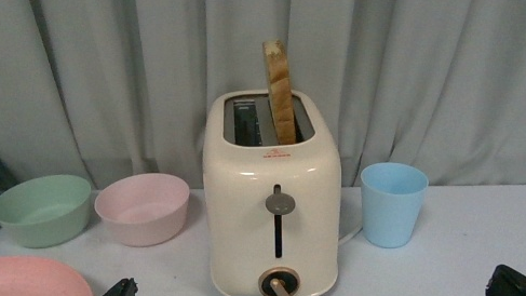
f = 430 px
With the gripper opened to 10cm, will the blue cup at <382, 216> fit between the fingers? (Y/N) -> Y
Which one is closer up, the blue cup at <382, 216> or the bread slice? Reply in plain English. -> The bread slice, I think.
The blue cup at <382, 216>: how long? Reply in plain English. -> Around 10.1cm long.
Range to the toaster? Reply in plain English. -> I'd estimate 35.5cm.
